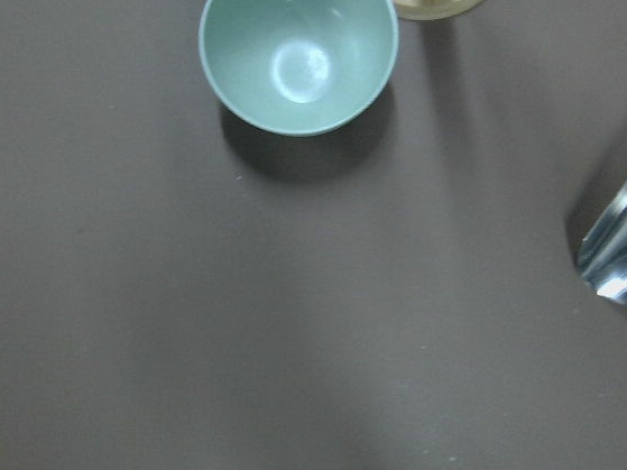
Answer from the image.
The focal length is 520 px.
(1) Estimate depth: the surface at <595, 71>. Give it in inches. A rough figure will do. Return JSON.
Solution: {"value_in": 16}
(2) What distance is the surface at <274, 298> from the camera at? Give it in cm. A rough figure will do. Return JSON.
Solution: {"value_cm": 40}
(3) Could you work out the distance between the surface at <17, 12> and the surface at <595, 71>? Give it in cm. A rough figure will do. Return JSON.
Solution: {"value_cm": 46}
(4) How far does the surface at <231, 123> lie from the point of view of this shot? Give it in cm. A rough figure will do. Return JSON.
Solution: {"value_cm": 41}
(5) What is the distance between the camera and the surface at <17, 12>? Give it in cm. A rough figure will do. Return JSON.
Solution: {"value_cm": 43}
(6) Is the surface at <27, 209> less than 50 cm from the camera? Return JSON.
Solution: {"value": true}
